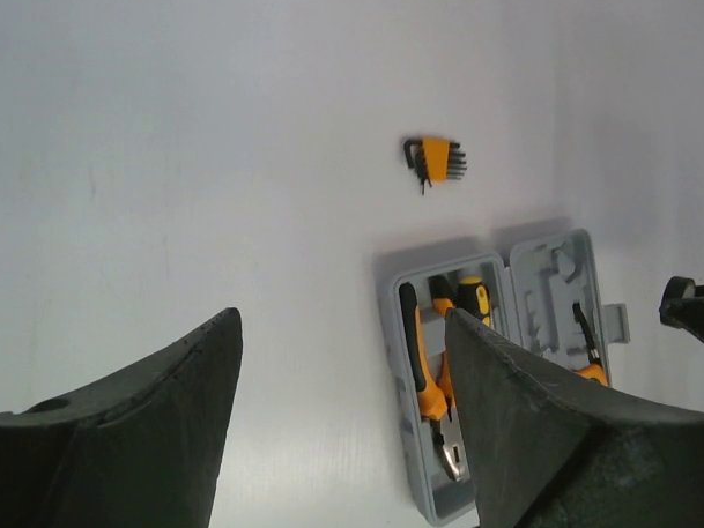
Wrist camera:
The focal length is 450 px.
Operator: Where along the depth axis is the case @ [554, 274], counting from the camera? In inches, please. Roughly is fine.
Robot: 17 inches
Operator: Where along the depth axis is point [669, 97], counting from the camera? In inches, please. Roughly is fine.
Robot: 23 inches
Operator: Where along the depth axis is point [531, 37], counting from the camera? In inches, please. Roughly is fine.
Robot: 18 inches
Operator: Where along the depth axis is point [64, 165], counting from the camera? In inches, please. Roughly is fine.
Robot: 10 inches
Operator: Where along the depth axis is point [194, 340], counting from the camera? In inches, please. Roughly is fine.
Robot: 4 inches
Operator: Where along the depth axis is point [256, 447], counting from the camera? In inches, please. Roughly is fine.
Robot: 12 inches
